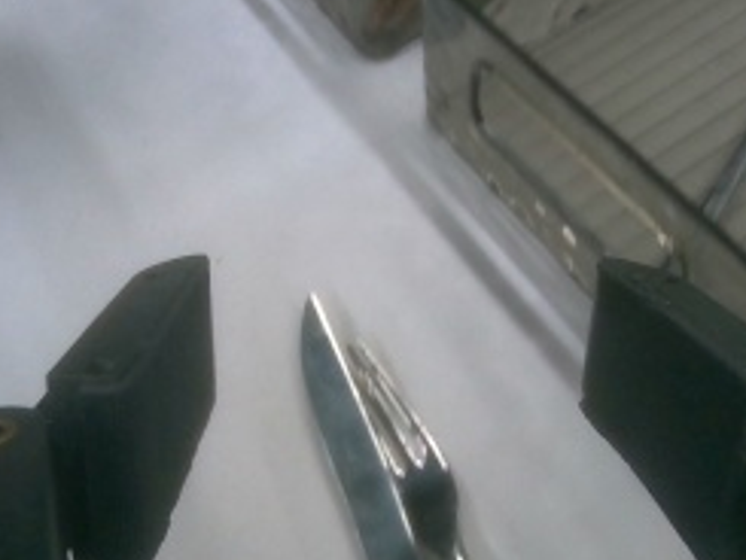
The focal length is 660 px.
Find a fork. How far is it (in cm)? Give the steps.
Pixel: (415, 461)
Edges: (399, 491), (451, 472)
Size in pixels = sqrt((451 - 399)^2 + (491 - 472)^2) = 55 px
Actual size: about 1.7 cm
Depth = focal length * actual size / size in pixels = 660 * 1.7 / 55 = 20.4 cm
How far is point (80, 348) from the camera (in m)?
0.07
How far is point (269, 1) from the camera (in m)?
0.30
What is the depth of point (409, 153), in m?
0.26
